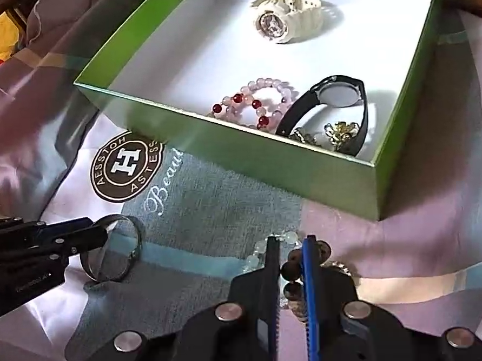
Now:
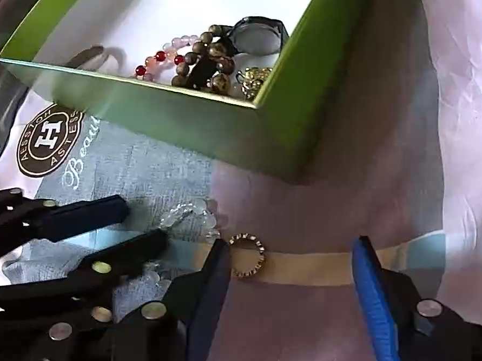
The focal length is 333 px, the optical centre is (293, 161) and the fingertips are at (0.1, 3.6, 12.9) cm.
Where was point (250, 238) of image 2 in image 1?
[338, 265]
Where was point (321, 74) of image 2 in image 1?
[402, 133]
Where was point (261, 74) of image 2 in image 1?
[349, 128]
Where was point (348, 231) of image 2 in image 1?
[419, 260]
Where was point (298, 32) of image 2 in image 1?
[398, 105]
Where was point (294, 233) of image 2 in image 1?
[376, 262]
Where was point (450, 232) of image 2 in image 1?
out of view
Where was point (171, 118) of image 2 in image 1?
[261, 159]
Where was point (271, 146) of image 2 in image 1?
[363, 192]
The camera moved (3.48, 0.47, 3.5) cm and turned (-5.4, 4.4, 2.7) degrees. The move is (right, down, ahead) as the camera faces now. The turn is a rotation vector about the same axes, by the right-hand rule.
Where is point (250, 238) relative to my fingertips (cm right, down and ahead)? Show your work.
In image 1: (338, 265)
Lens distortion: small
Corrected for the turn = (338, 265) rotated by (5.4, -4.4, -2.7) degrees = (315, 229)
Shift in x = 315 - 250 = 65 px
Pixels from centre = 315 - 293 = 22 px
Depth = (focal length * move right - pixels from centre * move ahead) / shift = (333 * 3.48 - 22 * 3.5) / 65 = (1158.84 - 77) / 65 = 1081.84 / 65 = 16.6 cm
Right of the camera = (x - centre x) * depth / focal length = (250 - 293) * 16.6 / 333 = -2.1 cm
Down from the camera = (y - centre y) * depth / focal length = (238 - 161) * 16.6 / 333 = 3.8 cm
From the fingertips = (right, down, depth) - fingertips = (-2.1, 3.8, 16.6) - (0.1, 3.6, 12.9) = (-2.2, 0.2, 3.7) cm
Between the fingers? no
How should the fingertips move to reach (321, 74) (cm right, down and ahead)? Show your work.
In image 1: (402, 133)
Lens distortion: too large to triangulate
Depth ≈ 15.1 cm
Right of the camera ≈ 1.3 cm
Down from the camera ≈ -4.1 cm
From the fingertips = (right, down, depth) - fingertips = (1.3, -4.1, 15.1) - (0.1, 3.6, 12.9) = (1.2, -7.7, 2.2) cm
Between the fingers? no
